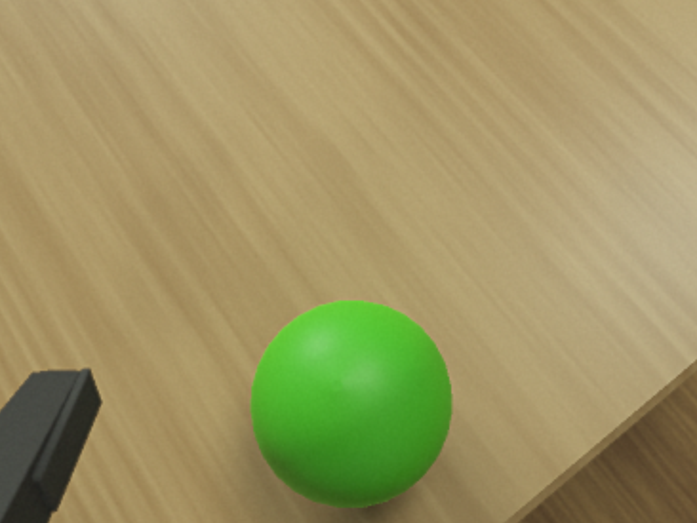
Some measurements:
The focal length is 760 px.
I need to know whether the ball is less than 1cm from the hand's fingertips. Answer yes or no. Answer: no
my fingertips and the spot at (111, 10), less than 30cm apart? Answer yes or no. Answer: yes
